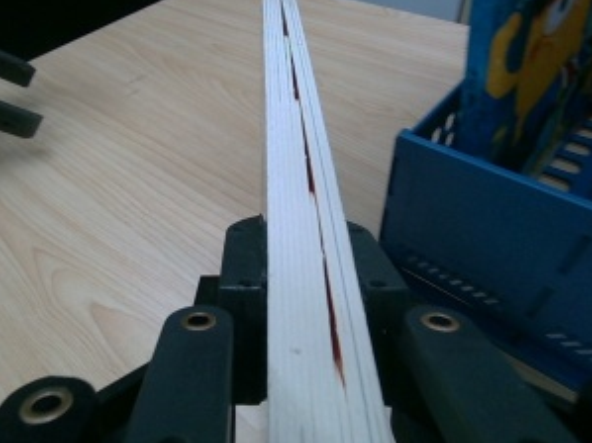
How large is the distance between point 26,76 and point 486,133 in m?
0.41

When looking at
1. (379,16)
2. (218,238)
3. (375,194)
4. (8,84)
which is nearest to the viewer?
(218,238)

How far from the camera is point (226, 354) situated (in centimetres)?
6.3

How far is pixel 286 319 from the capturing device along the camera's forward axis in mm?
74

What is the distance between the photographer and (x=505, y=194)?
0.609 ft

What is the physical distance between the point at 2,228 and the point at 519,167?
1.148ft

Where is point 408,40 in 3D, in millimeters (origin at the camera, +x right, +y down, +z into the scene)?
(118, -191, 465)

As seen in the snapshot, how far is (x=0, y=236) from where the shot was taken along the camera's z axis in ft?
0.96

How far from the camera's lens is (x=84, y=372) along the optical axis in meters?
0.22

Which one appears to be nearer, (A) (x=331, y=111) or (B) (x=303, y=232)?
(B) (x=303, y=232)

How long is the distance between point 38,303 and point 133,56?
32.2 cm

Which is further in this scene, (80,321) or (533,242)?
(80,321)

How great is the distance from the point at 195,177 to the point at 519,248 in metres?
0.23

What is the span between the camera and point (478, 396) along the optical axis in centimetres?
5.7

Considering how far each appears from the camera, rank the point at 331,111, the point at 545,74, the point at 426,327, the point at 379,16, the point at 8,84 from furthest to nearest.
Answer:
the point at 379,16 > the point at 8,84 > the point at 331,111 > the point at 545,74 > the point at 426,327

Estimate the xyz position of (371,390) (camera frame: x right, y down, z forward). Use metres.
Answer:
(0.011, 0.025, 0.065)

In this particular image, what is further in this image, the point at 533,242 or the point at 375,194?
the point at 375,194

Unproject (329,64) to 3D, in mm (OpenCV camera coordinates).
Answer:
(33, -159, 439)

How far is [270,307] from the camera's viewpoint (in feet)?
0.25

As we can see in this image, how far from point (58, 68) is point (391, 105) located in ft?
1.20

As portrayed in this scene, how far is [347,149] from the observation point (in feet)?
1.14

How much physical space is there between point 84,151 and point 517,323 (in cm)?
34.1

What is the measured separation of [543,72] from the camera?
229 millimetres
